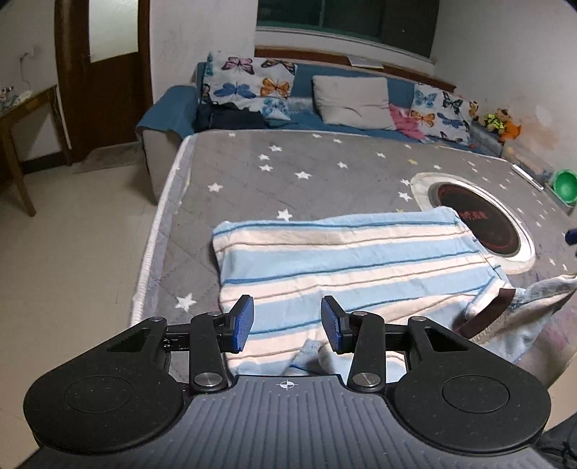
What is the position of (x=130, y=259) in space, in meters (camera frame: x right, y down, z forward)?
(-0.774, 0.109, 1.163)

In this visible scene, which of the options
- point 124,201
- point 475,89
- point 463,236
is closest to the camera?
point 463,236

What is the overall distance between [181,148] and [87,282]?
98.1 centimetres

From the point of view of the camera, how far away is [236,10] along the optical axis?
1361 millimetres

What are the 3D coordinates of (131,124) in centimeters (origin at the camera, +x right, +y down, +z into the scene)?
(-135.4, -97.7, 190.3)

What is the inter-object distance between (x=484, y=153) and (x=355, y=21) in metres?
1.801

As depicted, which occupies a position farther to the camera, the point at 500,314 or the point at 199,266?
the point at 199,266

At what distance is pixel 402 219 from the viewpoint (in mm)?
395

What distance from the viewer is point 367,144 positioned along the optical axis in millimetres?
630

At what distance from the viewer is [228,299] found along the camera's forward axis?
0.261 metres

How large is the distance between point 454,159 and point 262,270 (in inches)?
27.07

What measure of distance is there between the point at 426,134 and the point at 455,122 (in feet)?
1.203

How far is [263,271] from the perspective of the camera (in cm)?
29.4

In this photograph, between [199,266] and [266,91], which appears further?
[266,91]

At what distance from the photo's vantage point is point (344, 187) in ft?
1.500

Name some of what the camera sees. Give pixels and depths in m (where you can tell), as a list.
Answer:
- round black cooktop (476, 224): 0.436 m
- grey star-patterned table cover (289, 170): 0.483 m
- blue sofa (173, 112): 1.136 m
- green bowl (564, 186)

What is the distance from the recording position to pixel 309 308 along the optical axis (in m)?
0.265

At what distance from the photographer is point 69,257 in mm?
1103
